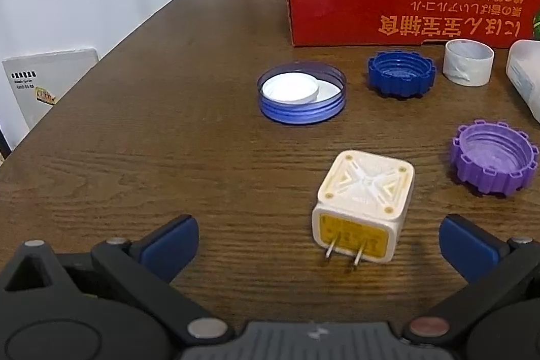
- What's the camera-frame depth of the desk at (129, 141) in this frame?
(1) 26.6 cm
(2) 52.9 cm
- (1) 26.6 cm
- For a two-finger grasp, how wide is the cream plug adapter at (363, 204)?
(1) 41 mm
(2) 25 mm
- (1) 41 mm
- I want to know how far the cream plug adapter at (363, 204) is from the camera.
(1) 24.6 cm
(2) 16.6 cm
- (2) 16.6 cm
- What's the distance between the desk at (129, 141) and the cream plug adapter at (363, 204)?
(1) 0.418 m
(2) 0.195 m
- (2) 0.195 m
